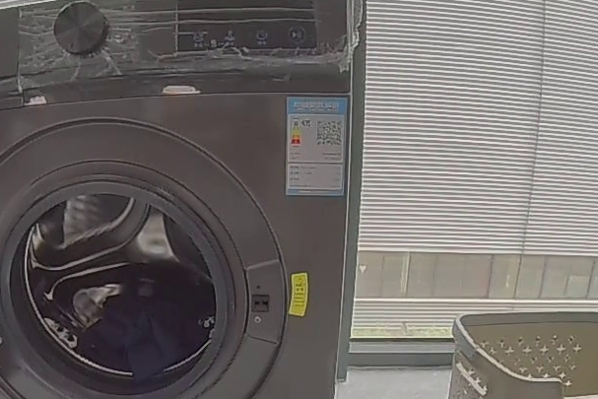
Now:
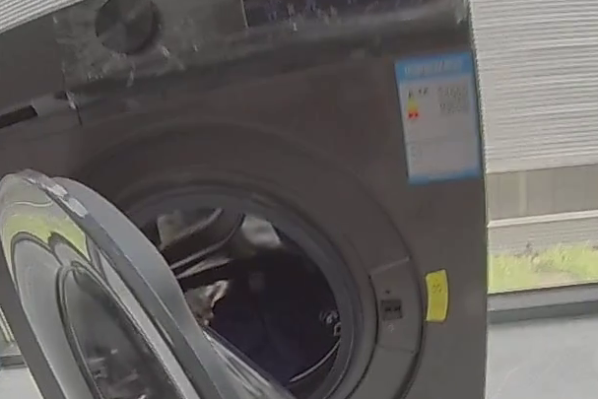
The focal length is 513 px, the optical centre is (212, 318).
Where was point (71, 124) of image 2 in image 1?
[15, 105]
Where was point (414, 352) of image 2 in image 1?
[275, 343]
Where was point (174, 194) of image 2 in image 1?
[93, 180]
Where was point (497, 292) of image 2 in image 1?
[361, 337]
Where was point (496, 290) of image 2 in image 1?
[360, 335]
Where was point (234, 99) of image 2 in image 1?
[155, 107]
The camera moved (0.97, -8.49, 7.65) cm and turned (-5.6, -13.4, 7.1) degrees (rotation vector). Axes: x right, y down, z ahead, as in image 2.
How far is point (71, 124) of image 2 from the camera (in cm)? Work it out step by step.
Same point in image 1: (15, 105)
Lens distortion: too large to triangulate
Estimated depth ≈ 49.1 cm
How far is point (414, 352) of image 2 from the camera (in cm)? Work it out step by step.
Same point in image 1: (275, 343)
Lens distortion: too large to triangulate
Estimated depth ≈ 52.9 cm
